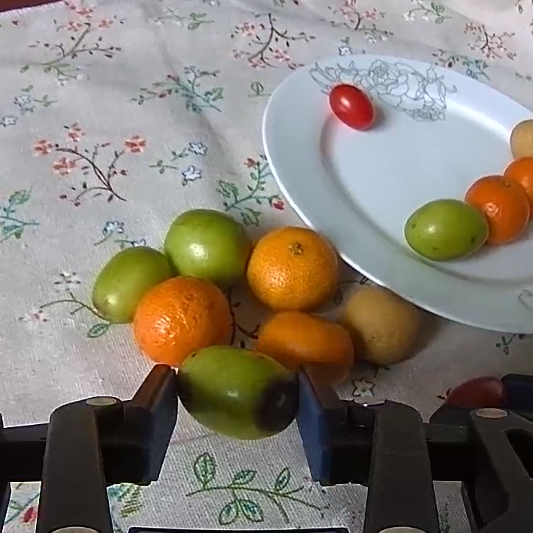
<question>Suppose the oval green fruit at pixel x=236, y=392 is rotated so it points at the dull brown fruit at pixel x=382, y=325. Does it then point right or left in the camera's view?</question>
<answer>right</answer>
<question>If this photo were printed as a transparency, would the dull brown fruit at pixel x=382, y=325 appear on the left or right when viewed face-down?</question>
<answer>left</answer>
